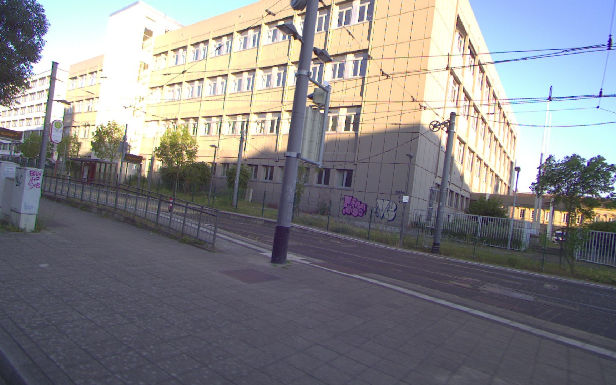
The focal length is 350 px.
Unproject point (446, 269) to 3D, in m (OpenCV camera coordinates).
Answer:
(4.40, 2.37, 11.22)

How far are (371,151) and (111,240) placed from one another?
75.7 feet

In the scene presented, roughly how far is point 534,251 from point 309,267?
2261 centimetres

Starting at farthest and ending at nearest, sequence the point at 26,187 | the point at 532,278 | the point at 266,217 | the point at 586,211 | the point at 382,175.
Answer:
the point at 382,175
the point at 266,217
the point at 586,211
the point at 532,278
the point at 26,187

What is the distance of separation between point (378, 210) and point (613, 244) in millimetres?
14185

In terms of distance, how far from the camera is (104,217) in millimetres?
12070

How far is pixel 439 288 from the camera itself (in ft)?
24.8

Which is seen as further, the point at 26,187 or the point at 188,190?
the point at 188,190

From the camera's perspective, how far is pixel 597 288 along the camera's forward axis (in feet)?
38.4

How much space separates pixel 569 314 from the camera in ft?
22.7

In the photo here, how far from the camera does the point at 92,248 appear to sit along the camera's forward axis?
7.18 m

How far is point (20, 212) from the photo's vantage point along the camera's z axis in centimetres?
752

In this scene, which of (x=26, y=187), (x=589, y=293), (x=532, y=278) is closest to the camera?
(x=26, y=187)

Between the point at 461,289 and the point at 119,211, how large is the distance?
1083 cm

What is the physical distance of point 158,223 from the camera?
10.4 m

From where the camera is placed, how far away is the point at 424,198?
94.3 feet

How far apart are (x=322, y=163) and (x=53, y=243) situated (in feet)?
20.2

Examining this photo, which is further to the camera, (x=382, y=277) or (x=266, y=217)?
(x=266, y=217)

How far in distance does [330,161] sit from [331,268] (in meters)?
23.0

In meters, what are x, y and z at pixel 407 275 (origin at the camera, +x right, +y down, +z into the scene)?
(2.56, 2.05, 9.08)

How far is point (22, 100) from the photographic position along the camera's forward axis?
10.9m

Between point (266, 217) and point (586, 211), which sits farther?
point (266, 217)

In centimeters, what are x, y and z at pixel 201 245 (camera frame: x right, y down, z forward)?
(-273, 131, 890)
